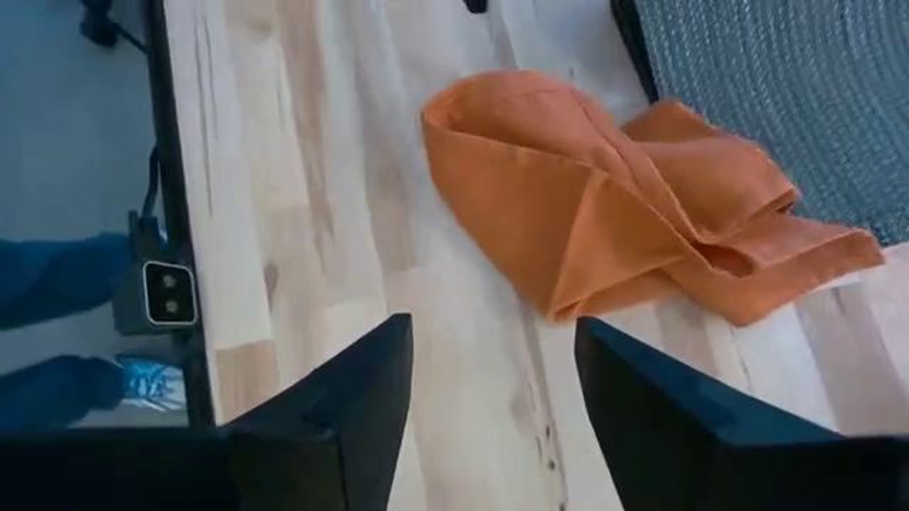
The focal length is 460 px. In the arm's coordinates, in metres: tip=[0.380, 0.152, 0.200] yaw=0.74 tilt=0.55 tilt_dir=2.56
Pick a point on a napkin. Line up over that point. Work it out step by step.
Napkin: at (624, 213)
Spot straight below the gripper: (515, 337)
Offset right in the picture ~ 0.062 m
Offset up in the picture ~ 0.068 m
Picture right, in the arm's axes = (cos(yaw), sin(yaw)) = (cos(0.74), sin(0.74)) = (0.738, 0.674)
Picture up, in the arm's axes = (-sin(yaw), cos(yaw)) = (-0.674, 0.738)
Move = offset right * picture right + offset up * picture up = 0.062 * (0.738, 0.674) + 0.068 * (-0.674, 0.738) = (0.000, 0.092) m
New position = tip + move = (0.380, 0.152) + (0.000, 0.092) = (0.380, 0.244) m
Length of the move = sqrt(0.000**2 + 0.092**2) = 0.092 m
Lined up to begin with (within 0.02 m)? 0.092 >= 0.02, so no
